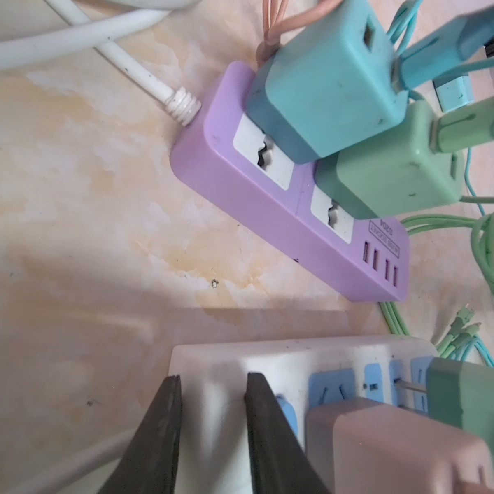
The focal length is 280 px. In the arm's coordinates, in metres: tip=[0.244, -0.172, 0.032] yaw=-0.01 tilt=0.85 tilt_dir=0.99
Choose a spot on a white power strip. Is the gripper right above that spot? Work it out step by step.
White power strip: pixel (320, 371)
Spot straight below the gripper: (209, 394)
Error right in the image ≈ 0.056 m
Error up in the image ≈ 0.001 m
Image right, in the arm's axes = (cos(yaw), sin(yaw)) = (cos(-0.01), sin(-0.01)) = (1.000, -0.010)
Image up, in the arm's axes = (-sin(yaw), cos(yaw)) = (0.010, 1.000)
Move = error right × image right + error up × image up = 0.056 × (1.000, -0.010) + 0.001 × (0.010, 1.000) = (0.056, 0.000) m
Target = tip + move = (0.244, -0.172) + (0.056, 0.000) = (0.300, -0.172) m
Distance to move = √(0.056² + 0.000²) = 0.056 m
Lined up (within 0.02 m)? 0.056 ≥ 0.02, so no
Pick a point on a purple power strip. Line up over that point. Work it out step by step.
Purple power strip: pixel (362, 268)
Spot straight below the gripper: (209, 394)
Error right in the image ≈ 0.095 m
Error up in the image ≈ 0.045 m
Image right, in the arm's axes = (cos(yaw), sin(yaw)) = (cos(-0.01), sin(-0.01)) = (1.000, -0.010)
Image up, in the arm's axes = (-sin(yaw), cos(yaw)) = (0.010, 1.000)
Move = error right × image right + error up × image up = 0.095 × (1.000, -0.010) + 0.045 × (0.010, 1.000) = (0.095, 0.044) m
Target = tip + move = (0.244, -0.172) + (0.095, 0.044) = (0.339, -0.128) m
Distance to move = √(0.095² + 0.044²) = 0.105 m
Lined up already (within 0.02 m)? 0.105 ≥ 0.02, so no
